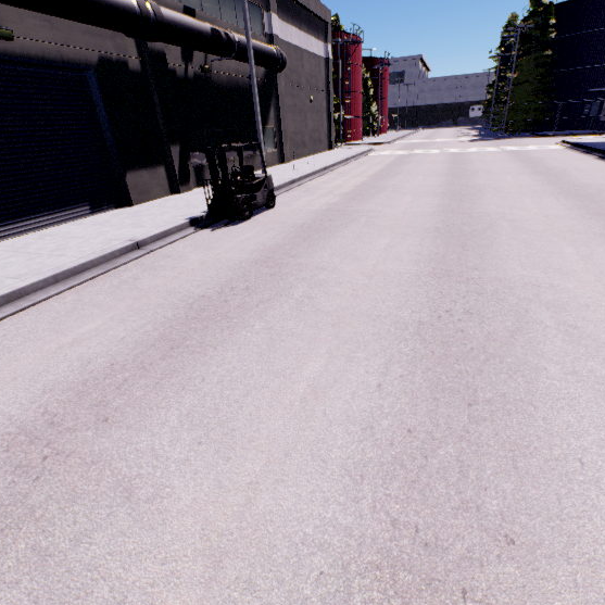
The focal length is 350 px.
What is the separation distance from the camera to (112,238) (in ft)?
30.6

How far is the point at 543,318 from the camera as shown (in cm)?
476

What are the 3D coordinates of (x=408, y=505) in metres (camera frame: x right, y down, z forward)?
(0.81, 1.54, 2.65)

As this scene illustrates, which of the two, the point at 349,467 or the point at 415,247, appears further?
the point at 415,247

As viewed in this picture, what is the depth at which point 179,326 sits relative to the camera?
5383 mm

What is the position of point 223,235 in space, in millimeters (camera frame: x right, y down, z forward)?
(-2213, -1906, 9820)

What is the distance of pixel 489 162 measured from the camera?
19.8 m

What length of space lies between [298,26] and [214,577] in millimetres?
30624

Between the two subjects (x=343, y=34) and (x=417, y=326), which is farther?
(x=343, y=34)

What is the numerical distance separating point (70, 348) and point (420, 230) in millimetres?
7809

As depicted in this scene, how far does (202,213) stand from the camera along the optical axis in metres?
11.2

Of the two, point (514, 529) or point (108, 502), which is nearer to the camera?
point (514, 529)

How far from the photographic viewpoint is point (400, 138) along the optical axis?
4824 centimetres

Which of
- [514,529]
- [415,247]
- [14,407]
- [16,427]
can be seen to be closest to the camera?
[514,529]

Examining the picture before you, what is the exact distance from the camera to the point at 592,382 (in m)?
3.60

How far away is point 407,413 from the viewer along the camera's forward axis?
3.46 m

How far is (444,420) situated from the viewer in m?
3.33

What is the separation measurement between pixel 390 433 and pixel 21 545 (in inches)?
118

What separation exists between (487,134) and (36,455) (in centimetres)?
5340

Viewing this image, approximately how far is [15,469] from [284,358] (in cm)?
275

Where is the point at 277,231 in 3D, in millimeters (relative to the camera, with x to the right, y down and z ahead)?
(-683, -1988, 9718)

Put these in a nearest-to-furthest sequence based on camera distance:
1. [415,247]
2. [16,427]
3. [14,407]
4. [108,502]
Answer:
[108,502], [16,427], [14,407], [415,247]

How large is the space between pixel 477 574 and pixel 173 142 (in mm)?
16240
